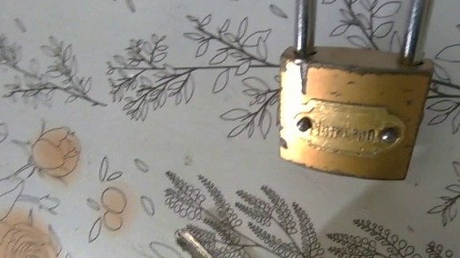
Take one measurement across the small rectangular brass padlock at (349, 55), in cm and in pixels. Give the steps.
True size ≈ 2.9 cm
Edges: (285, 50), (433, 63)
Size in pixels = √((433 - 285)² + (63 - 50)²) = 149 px
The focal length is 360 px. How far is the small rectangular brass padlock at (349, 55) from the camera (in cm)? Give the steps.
Distance from the camera = focal length × true size / size in pixels = 360 × 2.9 / 149 = 7.0 cm
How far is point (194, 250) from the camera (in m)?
0.10
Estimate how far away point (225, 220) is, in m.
0.10
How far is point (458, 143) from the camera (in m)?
0.08
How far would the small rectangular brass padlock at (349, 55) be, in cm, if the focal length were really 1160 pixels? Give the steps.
Distance from the camera = focal length × true size / size in pixels = 1160 × 2.9 / 149 = 22.6 cm
